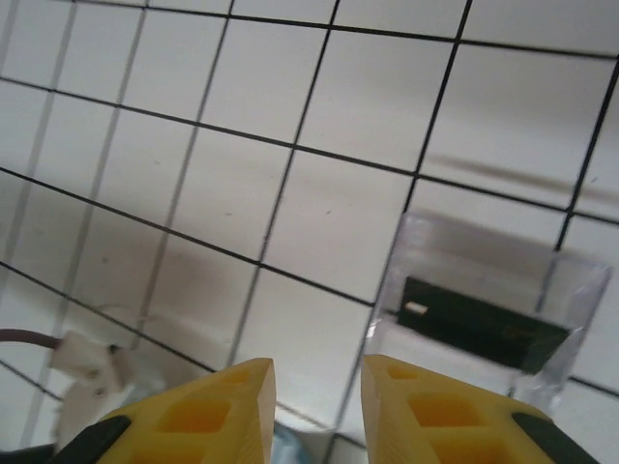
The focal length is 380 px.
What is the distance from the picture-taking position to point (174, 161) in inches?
13.81

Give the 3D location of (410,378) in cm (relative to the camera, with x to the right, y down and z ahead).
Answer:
(2.0, 2.8, 7.6)

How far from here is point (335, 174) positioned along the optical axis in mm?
297

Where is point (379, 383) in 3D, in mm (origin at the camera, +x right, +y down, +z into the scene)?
(14, 28, 73)

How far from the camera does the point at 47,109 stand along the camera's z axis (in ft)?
1.361

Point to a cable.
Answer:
[27, 336]

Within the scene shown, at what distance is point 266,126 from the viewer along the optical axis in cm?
32.0

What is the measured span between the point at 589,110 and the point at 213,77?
29.0cm

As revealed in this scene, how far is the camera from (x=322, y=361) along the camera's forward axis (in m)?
0.291

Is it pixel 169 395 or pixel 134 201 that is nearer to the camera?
pixel 169 395

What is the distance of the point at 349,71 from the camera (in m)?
0.297

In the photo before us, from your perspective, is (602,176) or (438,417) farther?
(602,176)

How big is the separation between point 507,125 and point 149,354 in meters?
0.347

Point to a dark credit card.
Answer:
(473, 324)

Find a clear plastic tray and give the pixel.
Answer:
(426,232)

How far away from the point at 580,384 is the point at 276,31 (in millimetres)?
341

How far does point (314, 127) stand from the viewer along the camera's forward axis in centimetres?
30.5

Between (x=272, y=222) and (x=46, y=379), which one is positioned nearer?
(x=272, y=222)

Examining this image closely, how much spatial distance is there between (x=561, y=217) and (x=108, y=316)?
1.269ft

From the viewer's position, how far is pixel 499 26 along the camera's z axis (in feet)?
0.858
